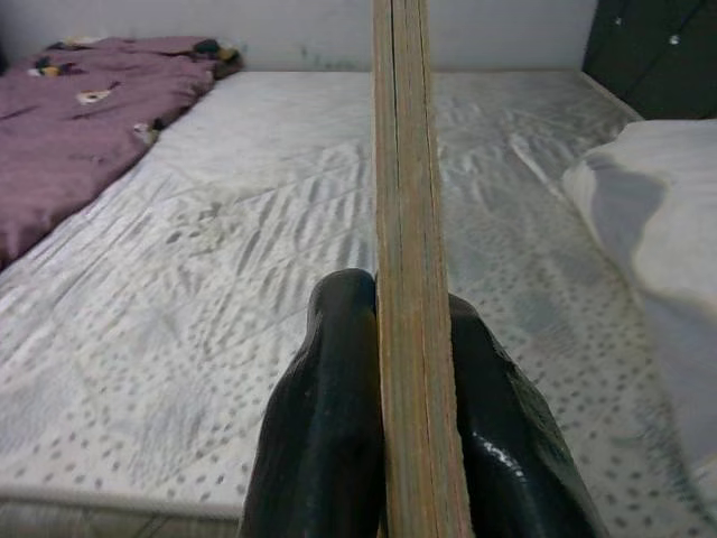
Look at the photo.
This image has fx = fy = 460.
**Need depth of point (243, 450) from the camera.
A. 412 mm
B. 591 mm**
A

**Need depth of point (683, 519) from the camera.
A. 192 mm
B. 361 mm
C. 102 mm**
B

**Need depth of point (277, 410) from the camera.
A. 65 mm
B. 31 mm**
A

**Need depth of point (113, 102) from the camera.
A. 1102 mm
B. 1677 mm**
A

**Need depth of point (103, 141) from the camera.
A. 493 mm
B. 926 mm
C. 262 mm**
B

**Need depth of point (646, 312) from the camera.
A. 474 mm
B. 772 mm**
A

